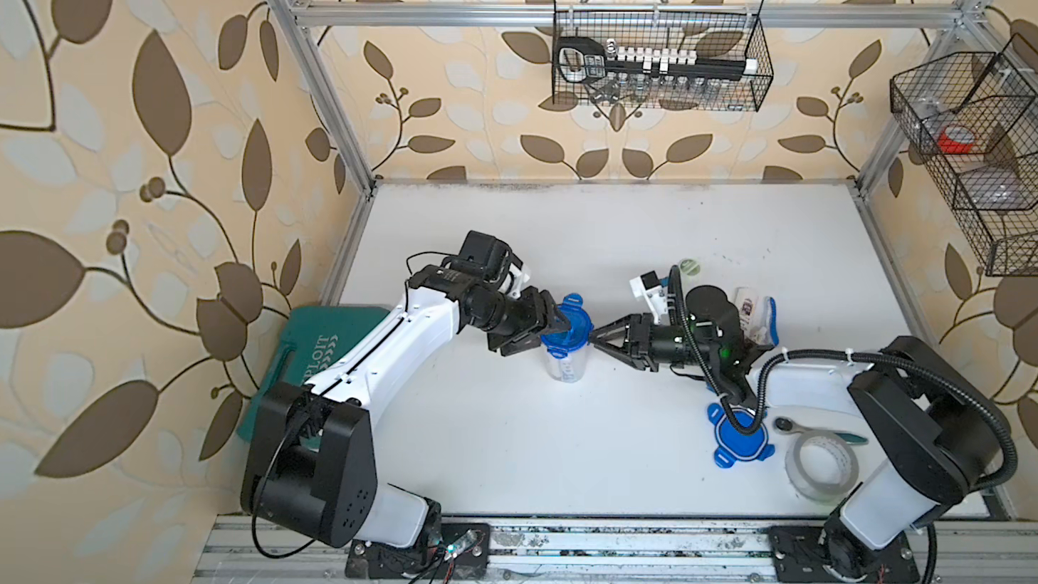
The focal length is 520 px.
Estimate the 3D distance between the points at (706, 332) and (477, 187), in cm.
70.6
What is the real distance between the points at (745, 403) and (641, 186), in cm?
64.0
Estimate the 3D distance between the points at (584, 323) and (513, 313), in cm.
14.2
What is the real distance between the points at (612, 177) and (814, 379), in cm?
77.4
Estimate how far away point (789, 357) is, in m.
0.620
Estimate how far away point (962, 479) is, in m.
0.447
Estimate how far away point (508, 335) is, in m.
0.749
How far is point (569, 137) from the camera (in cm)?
116.2
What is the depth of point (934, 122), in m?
0.874
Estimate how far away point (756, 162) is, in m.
1.208
